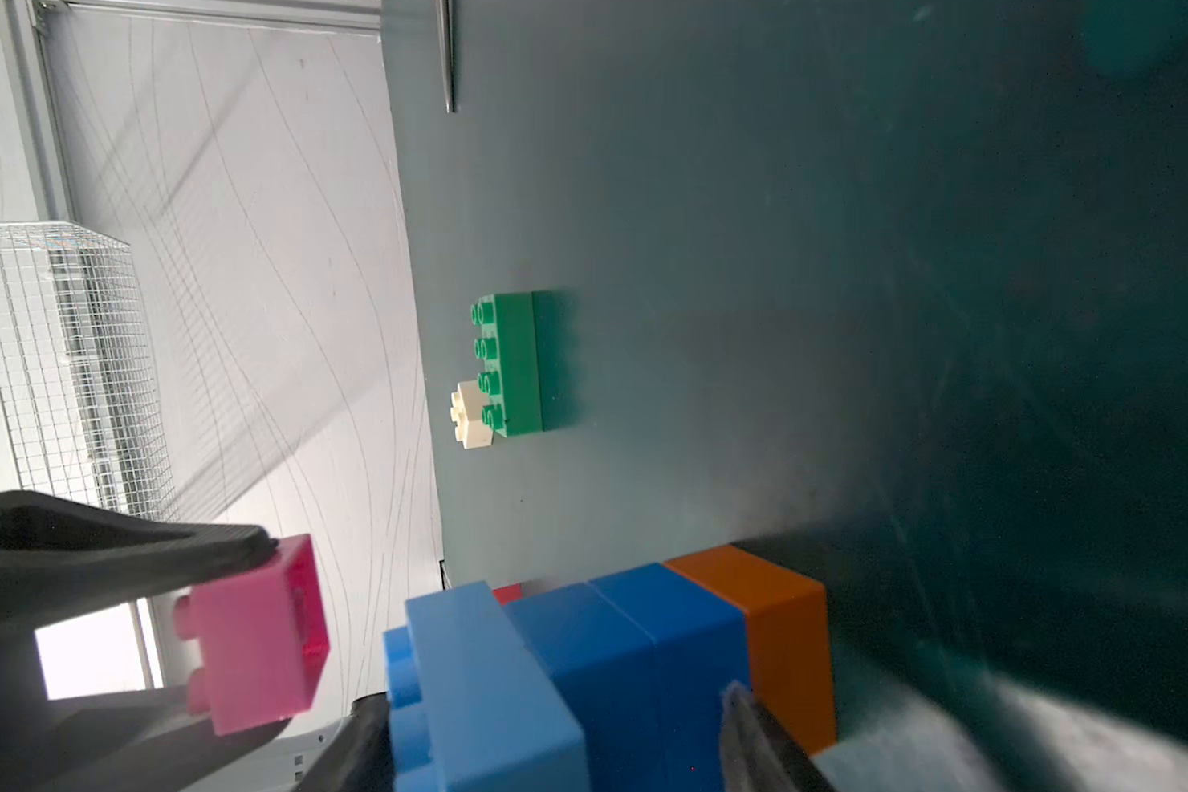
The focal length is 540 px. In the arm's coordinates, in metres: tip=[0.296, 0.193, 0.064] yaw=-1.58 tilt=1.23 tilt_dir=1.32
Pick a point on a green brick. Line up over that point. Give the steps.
Green brick: at (512, 367)
Going straight down, the gripper lands at: (803, 659)
Gap right in the image: about -0.169 m
Gap up in the image: about 0.035 m
Image right, in the arm's axes = (cos(yaw), sin(yaw)) = (cos(-1.58), sin(-1.58)) = (-0.009, -1.000)
Image up, in the arm's axes = (-sin(yaw), cos(yaw)) = (1.000, -0.009)
Move = gap right * image right + gap up * image up = -0.169 * (-0.009, -1.000) + 0.035 * (1.000, -0.009) = (0.037, 0.169) m
Goal = tip + move = (0.296, 0.193) + (0.037, 0.169) = (0.333, 0.362) m
Distance to move = sqrt(0.037^2 + 0.169^2) = 0.173 m
Lined up already (within 0.02 m)? 0.173 >= 0.02, so no
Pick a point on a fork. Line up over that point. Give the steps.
Fork: at (447, 34)
Going straight down, the gripper lands at: (803, 659)
Gap right in the image: about -0.325 m
Gap up in the image: about 0.220 m
Image right, in the arm's axes = (cos(yaw), sin(yaw)) = (cos(-1.58), sin(-1.58)) = (-0.009, -1.000)
Image up, in the arm's axes = (-sin(yaw), cos(yaw)) = (1.000, -0.009)
Move = gap right * image right + gap up * image up = -0.325 * (-0.009, -1.000) + 0.220 * (1.000, -0.009) = (0.223, 0.323) m
Goal = tip + move = (0.296, 0.193) + (0.223, 0.323) = (0.519, 0.516) m
Distance to move = sqrt(0.223^2 + 0.323^2) = 0.393 m
Lined up already (within 0.02 m)? 0.393 >= 0.02, so no
